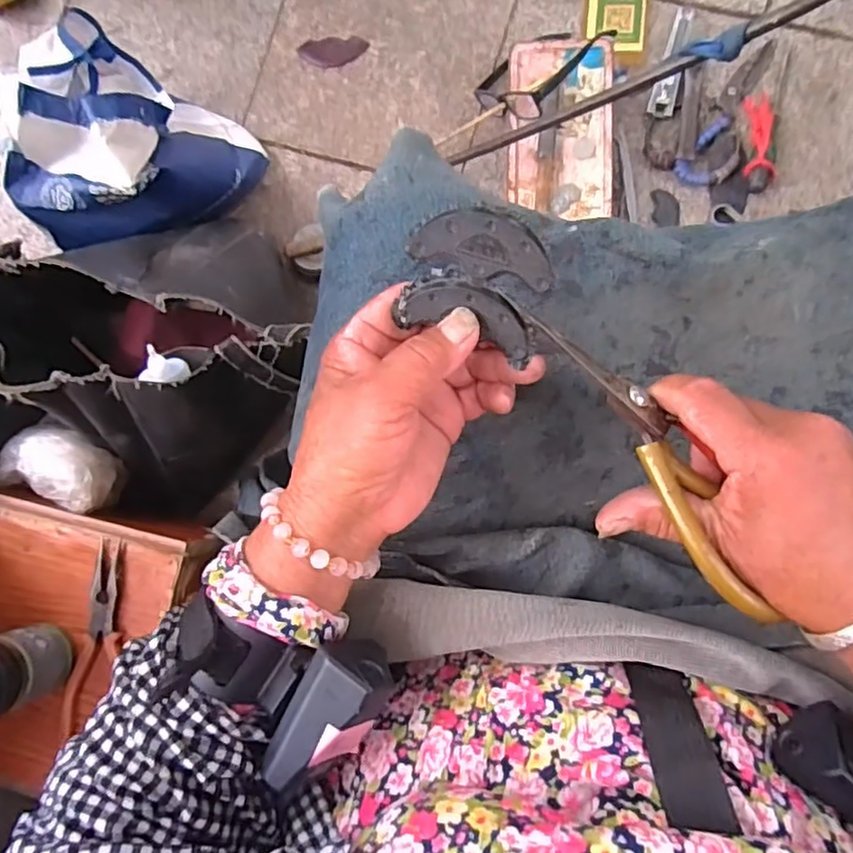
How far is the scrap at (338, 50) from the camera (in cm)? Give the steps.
Opposite edges: (297, 51), (369, 46)
True size ≈ 9.3 cm
Apparent size = sqrt((369 - 297)^2 + (51 - 46)^2) = 72 px
Focal length ≈ 630 px
Depth = focal length * true size / apparent size = 630 * 9.3 / 72 = 81.4 cm
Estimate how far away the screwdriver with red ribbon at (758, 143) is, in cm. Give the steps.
Opposite edges: (758, 95), (758, 192)
True size ≈ 11.1 cm
Apparent size = 192 - 95 = 97 px
Depth = focal length * true size / apparent size = 630 * 11.1 / 97 = 72.1 cm
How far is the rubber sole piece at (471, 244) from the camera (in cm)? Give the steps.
Opposite edges: (412, 235), (553, 274)
True size ≈ 6.0 cm
Apparent size = sqrt((553 - 412)^2 + (274 - 235)^2) = 146 px
Depth = focal length * true size / apparent size = 630 * 6.0 / 146 = 25.9 cm
